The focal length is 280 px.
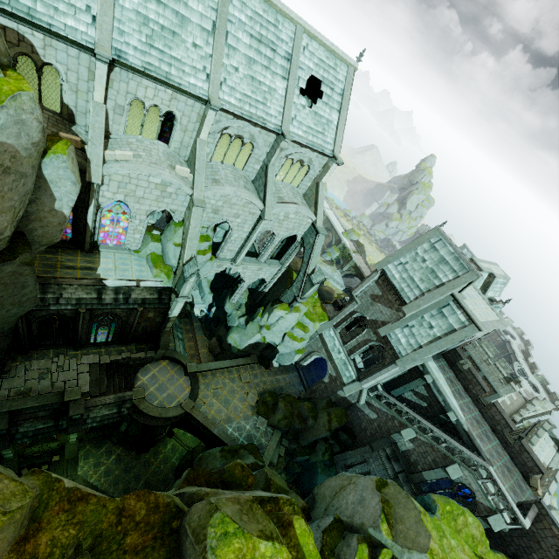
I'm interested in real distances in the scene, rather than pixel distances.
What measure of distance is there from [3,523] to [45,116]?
18.2m

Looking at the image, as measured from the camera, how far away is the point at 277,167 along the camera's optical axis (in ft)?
79.5

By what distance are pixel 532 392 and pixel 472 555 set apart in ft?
177

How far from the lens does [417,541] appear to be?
1235cm

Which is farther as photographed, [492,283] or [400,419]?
[492,283]

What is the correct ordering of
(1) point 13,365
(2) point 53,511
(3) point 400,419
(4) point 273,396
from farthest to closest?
(4) point 273,396 → (3) point 400,419 → (1) point 13,365 → (2) point 53,511

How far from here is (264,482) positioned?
53.7ft

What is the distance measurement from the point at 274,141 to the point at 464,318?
20.9 metres

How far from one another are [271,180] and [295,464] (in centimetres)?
2786

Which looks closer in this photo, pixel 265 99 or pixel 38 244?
pixel 38 244

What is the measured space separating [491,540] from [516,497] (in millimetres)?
4052

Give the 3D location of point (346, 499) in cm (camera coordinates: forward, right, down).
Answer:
(1539, 368, 1210)

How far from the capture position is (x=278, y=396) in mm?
29562

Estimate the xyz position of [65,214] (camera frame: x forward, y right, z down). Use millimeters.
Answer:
(13297, -10160, -3096)

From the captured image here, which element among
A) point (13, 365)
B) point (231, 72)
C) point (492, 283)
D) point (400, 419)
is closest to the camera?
point (231, 72)

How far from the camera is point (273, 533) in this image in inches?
316

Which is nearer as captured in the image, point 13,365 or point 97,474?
point 13,365

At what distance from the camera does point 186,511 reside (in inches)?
352

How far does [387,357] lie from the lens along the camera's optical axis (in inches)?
1014

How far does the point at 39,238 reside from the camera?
43.9ft

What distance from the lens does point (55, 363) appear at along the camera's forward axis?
69.2ft

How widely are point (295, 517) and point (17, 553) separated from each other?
24.7 ft

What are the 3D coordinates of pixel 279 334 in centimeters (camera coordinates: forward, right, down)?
(3014, 5, 598)
